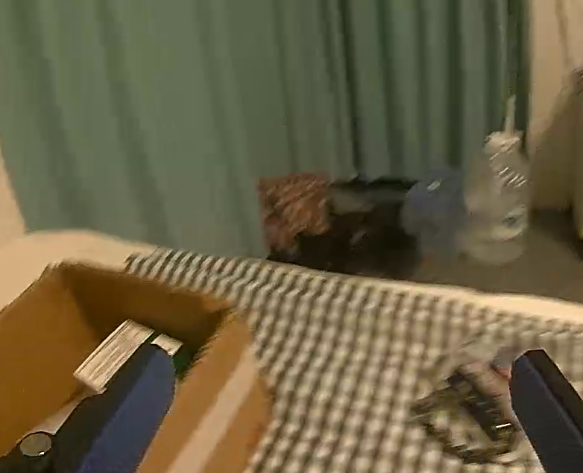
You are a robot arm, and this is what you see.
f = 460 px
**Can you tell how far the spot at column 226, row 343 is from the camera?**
1.0 ft

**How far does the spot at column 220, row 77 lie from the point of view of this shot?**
4.2 ft

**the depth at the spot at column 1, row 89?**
2.4 ft

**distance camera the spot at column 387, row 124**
6.6 ft

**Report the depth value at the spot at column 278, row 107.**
5.6 ft

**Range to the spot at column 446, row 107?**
6.0 ft

